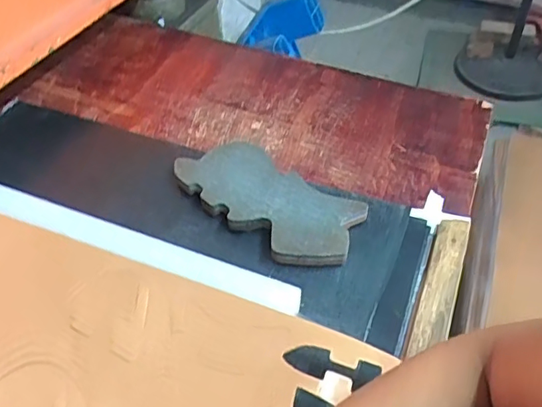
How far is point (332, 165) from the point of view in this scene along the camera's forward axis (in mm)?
690

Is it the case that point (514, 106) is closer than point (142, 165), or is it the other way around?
point (142, 165)

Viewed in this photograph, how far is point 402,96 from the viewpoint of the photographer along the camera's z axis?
78.9cm

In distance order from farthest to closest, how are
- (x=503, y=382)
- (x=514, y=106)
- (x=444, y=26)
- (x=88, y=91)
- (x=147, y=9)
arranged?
(x=444, y=26), (x=514, y=106), (x=147, y=9), (x=88, y=91), (x=503, y=382)

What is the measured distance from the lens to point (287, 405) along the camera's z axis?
0.42m

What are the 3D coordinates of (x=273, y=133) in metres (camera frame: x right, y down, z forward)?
(0.004, -0.097, 0.733)

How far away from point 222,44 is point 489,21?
163.9cm

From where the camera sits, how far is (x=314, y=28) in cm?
138.9

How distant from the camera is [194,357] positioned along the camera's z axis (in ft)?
1.50

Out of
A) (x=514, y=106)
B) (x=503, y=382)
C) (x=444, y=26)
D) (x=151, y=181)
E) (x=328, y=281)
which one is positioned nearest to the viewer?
(x=503, y=382)

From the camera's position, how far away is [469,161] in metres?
0.70

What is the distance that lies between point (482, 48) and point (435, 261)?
1935 mm

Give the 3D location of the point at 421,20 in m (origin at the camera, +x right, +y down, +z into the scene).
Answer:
(0.665, -0.808, 2.334)

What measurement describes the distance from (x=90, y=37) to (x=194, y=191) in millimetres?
419

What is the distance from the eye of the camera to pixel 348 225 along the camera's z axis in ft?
1.94

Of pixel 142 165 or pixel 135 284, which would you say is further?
pixel 142 165

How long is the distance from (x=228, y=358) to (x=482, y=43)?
2.13 m

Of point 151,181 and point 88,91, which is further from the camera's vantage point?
point 88,91

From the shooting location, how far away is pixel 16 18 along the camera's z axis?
979 mm

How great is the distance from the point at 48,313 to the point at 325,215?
29.8cm

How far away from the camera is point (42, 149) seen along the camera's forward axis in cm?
70.7

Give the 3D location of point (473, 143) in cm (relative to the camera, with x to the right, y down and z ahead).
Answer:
(27.9, -8.3, 72.7)

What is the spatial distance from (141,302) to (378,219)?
288 mm
